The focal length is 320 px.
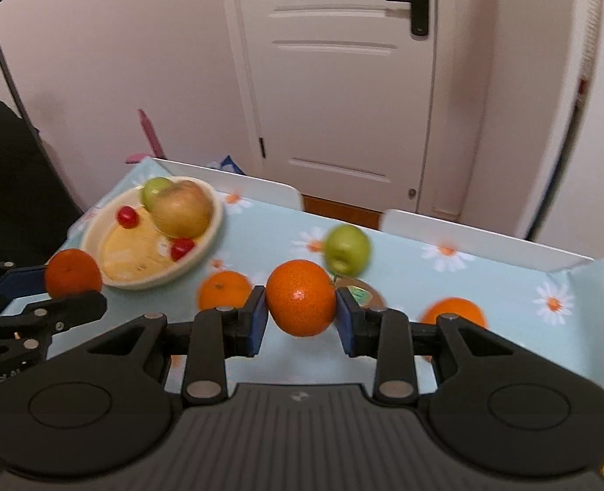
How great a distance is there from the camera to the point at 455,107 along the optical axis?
996 mm

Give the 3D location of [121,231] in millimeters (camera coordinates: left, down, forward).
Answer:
(257, -16, 418)

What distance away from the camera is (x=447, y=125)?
1.061 m

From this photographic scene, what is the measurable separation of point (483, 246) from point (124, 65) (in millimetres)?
1026

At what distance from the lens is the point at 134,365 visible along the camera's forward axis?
0.062 metres

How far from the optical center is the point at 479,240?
0.325 metres

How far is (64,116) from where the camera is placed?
2.183 feet

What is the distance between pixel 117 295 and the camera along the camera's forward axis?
349 millimetres

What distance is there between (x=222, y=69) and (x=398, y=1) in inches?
29.45

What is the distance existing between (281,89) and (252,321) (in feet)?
4.383

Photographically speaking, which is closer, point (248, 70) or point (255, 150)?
point (248, 70)

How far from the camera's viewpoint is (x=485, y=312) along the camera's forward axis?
0.293 meters

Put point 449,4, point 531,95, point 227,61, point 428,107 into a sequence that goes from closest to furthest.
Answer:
point 531,95 → point 449,4 → point 428,107 → point 227,61

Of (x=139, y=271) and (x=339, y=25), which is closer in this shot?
(x=139, y=271)

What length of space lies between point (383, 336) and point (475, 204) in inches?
37.98

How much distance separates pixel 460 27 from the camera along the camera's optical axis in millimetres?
785

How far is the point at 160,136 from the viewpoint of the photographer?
40.40 inches

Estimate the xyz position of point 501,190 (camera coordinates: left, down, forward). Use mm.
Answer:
(-372, -93, 522)

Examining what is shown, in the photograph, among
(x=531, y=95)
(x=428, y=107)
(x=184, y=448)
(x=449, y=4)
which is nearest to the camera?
(x=184, y=448)

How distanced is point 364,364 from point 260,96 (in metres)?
1.310

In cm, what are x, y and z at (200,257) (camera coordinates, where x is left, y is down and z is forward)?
(11.6, 1.5, 36.7)

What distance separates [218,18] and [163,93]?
41.7cm

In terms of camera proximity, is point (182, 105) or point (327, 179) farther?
point (327, 179)
